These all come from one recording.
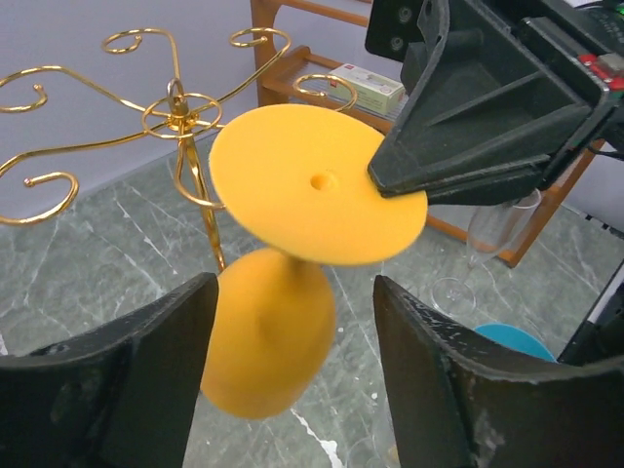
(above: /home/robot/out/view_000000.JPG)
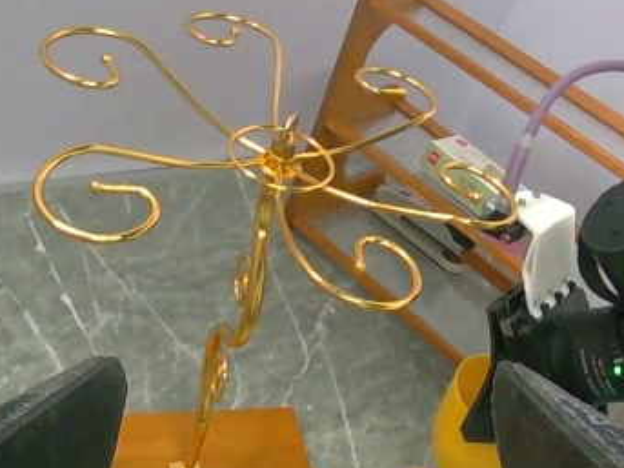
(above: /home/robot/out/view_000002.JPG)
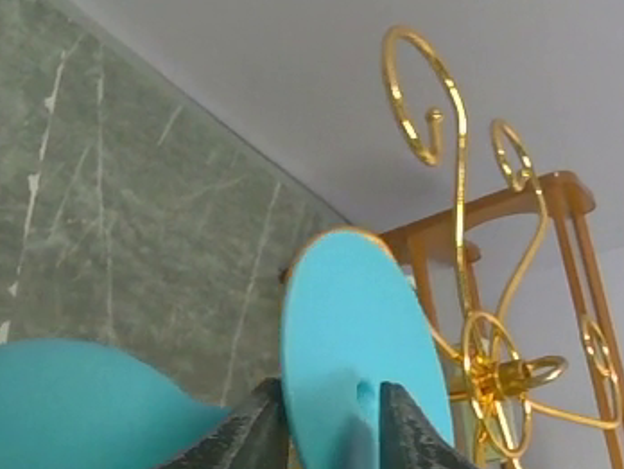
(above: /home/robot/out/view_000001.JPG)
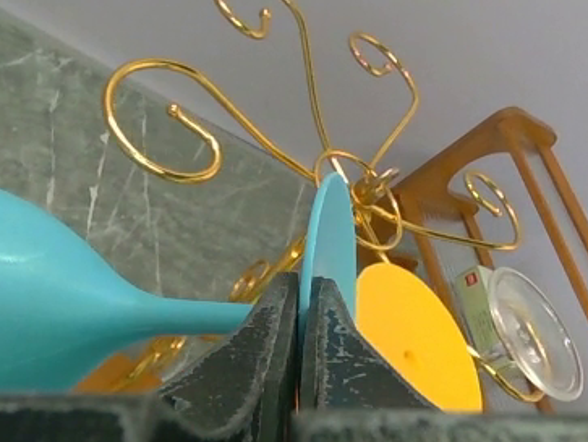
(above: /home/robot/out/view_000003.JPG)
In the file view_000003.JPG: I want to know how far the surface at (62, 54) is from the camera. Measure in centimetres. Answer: I'd say 68.5 cm.
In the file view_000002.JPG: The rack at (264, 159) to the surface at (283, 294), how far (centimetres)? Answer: approx 41.0 cm
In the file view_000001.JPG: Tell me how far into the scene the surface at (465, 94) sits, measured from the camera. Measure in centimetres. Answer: That's 70.1 cm.
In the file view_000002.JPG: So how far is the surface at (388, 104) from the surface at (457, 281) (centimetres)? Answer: Roughly 23.5 cm in a straight line.
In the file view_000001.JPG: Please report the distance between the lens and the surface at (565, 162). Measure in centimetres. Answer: Around 78.4 cm.
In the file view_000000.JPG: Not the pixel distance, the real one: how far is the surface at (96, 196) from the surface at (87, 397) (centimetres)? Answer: That's roughly 69.5 cm.
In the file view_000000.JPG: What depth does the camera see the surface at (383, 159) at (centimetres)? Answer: The camera is 13.5 cm from the surface at (383, 159).
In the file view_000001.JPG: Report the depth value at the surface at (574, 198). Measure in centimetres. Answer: Around 62.0 cm.
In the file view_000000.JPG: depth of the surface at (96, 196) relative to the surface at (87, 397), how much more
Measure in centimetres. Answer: By about 59.9 cm.
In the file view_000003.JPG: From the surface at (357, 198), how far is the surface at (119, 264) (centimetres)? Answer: Looks like 35.3 cm.
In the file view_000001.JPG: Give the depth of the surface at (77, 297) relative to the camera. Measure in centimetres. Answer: It's about 51.3 cm away.
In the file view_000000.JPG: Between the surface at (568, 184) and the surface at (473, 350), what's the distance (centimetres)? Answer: About 47.4 cm, straight-line.
